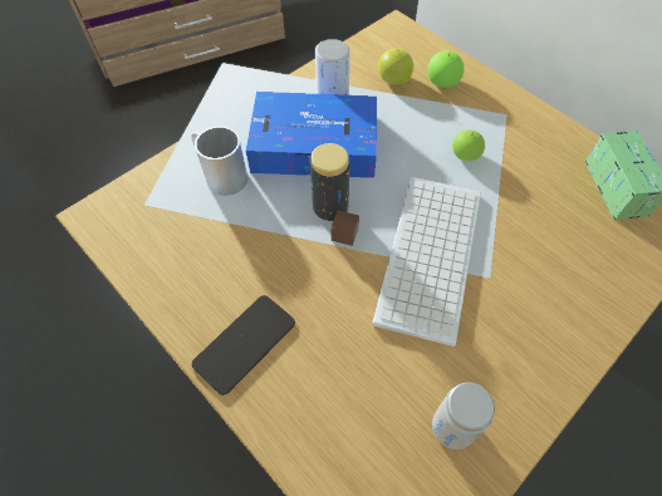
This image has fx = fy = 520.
Depth to the jar at (329, 180), please.
Roughly 0.819 m from the viewpoint.
Looking at this photo, what's the depth of the can at (332, 67)?
Depth: 0.972 m.
Check: the spot at (611, 140) nearer than 2 m to camera? Reply YES or NO.
YES.
Which object has the greater depth, the spot at (173, 366) or the mug at (222, 170)?
Farther: the spot at (173, 366)
Estimate the camera's range to the keyboard at (428, 263).
The keyboard at (428, 263) sits about 0.860 m away.
Give me the depth of the spot at (294, 88).
About 1.097 m.
Estimate the true distance between the can at (332, 67) and the keyboard at (428, 263).
That's roughly 0.412 m.
